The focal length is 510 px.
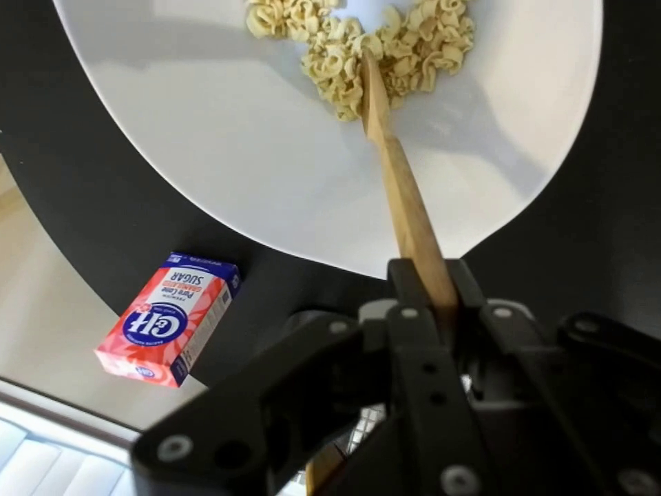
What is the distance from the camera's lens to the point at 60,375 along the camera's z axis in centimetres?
102.5

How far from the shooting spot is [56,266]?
1189mm

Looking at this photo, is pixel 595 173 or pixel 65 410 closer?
pixel 595 173

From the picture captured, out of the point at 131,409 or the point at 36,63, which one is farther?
the point at 131,409

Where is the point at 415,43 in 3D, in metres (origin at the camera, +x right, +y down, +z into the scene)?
(0.057, -0.136, 0.336)

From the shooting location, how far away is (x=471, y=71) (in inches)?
12.63

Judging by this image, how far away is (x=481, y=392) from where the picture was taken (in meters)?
0.129

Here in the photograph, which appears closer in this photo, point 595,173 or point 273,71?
point 273,71

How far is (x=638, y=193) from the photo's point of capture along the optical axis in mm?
423

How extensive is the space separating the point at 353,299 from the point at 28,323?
81.9 cm

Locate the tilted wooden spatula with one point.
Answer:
[405,186]

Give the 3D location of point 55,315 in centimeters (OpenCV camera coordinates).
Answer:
(-59.6, 14.6, 110.7)

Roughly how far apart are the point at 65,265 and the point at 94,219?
58.4 cm

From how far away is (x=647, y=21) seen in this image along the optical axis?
33.9 cm

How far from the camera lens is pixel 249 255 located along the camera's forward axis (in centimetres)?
64.2

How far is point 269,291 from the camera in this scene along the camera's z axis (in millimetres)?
678

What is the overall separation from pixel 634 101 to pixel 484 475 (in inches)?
15.52

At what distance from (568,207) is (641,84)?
121mm
